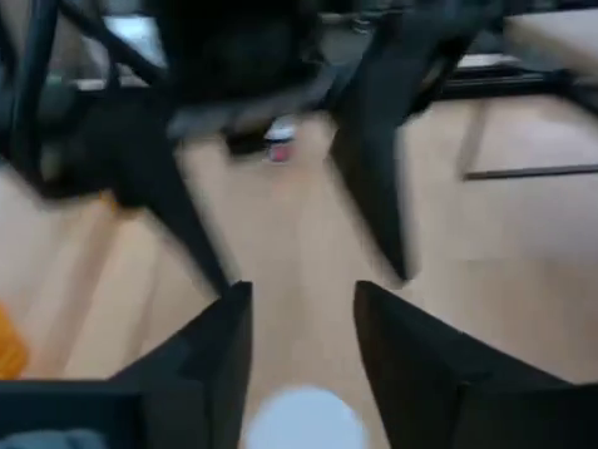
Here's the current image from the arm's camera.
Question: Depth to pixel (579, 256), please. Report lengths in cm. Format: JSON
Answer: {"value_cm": 32.5}

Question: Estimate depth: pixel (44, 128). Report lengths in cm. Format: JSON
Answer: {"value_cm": 12.7}

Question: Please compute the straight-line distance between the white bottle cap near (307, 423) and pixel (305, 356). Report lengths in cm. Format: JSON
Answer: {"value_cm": 9.7}

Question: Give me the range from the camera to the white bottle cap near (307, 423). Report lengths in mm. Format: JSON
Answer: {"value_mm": 157}

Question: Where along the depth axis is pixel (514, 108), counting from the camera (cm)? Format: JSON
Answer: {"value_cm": 54.1}

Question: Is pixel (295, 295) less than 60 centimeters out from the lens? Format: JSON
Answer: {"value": true}

